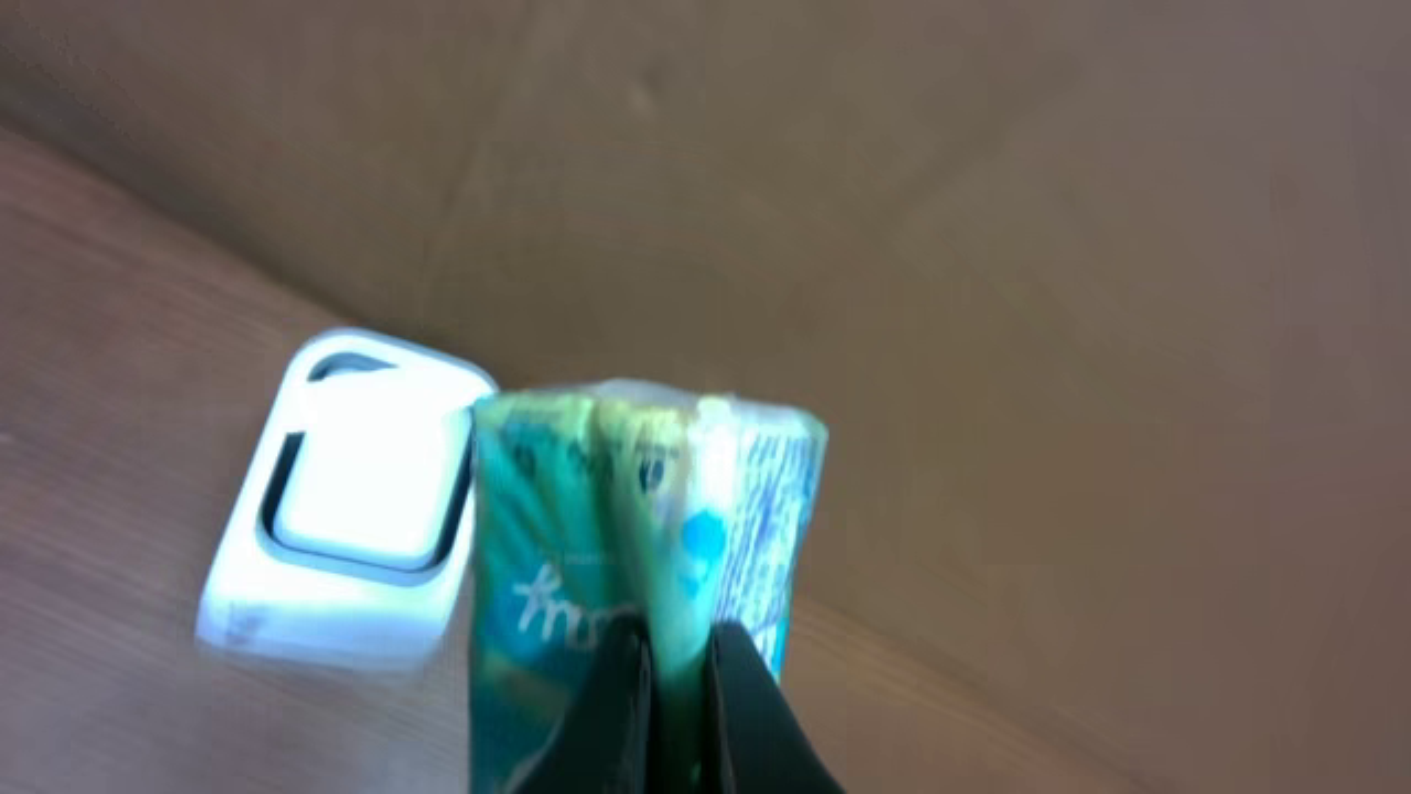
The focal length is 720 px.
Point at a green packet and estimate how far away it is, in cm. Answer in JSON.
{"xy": [644, 477], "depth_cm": 8.9}
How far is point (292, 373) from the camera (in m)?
0.281
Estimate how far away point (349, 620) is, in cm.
27.7
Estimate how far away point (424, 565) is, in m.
0.288
